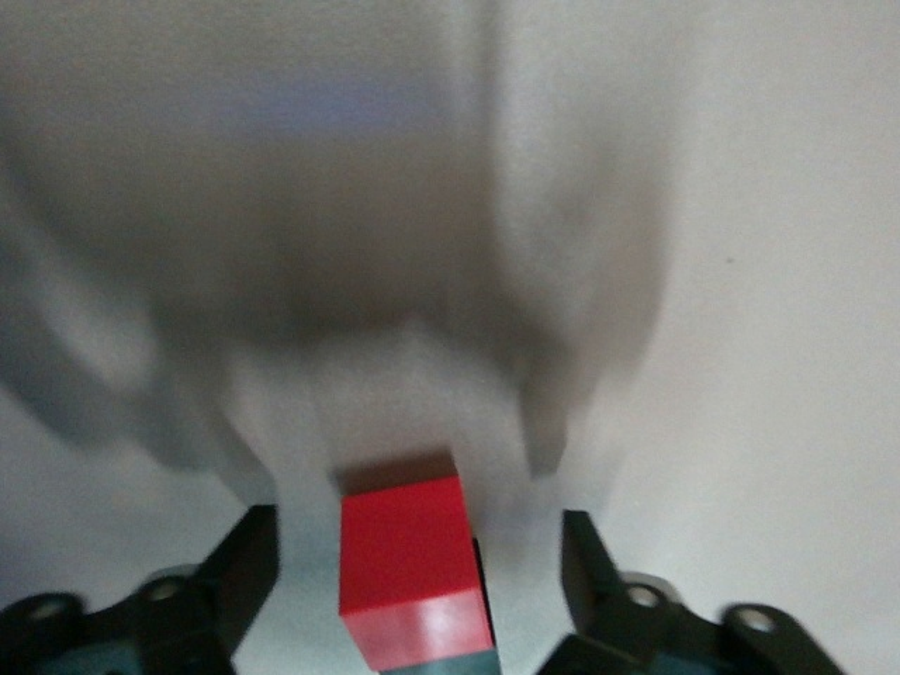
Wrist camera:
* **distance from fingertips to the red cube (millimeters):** 40
